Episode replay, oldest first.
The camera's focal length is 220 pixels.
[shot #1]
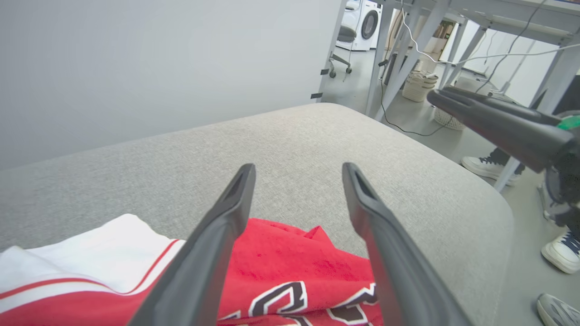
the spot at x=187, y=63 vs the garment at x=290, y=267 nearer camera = The garment at x=290, y=267
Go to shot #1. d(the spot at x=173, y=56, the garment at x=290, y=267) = 52 cm
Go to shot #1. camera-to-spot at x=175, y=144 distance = 35 cm
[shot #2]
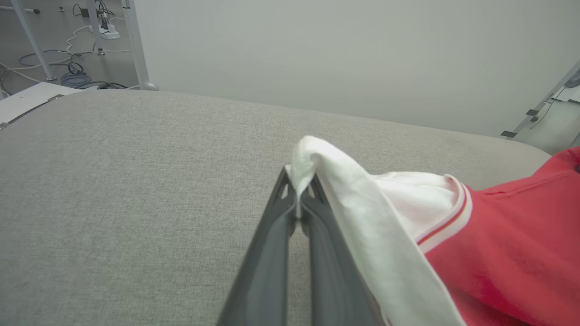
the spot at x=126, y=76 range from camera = 110 cm
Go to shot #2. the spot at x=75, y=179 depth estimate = 21 cm
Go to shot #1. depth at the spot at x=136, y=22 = 42 cm
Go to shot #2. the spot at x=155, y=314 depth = 14 cm
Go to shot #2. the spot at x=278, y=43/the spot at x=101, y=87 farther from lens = The spot at x=101, y=87
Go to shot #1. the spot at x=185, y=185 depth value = 27 cm
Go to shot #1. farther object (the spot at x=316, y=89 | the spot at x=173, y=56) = The spot at x=316, y=89
